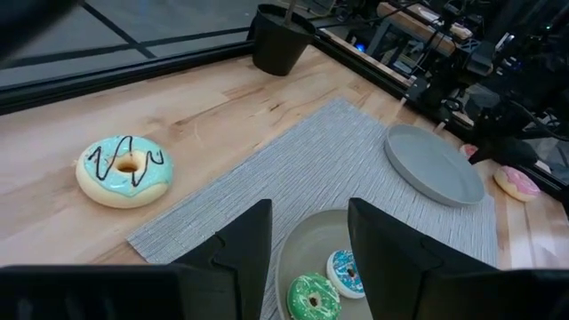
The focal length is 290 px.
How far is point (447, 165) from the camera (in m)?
0.560
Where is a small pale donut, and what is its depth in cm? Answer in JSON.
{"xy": [123, 169], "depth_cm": 28.5}
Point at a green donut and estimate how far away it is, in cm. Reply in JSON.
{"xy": [313, 298], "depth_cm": 25.5}
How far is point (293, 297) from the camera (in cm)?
24.7
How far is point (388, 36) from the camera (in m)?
2.173
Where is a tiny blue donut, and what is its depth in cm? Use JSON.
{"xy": [342, 274], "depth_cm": 28.1}
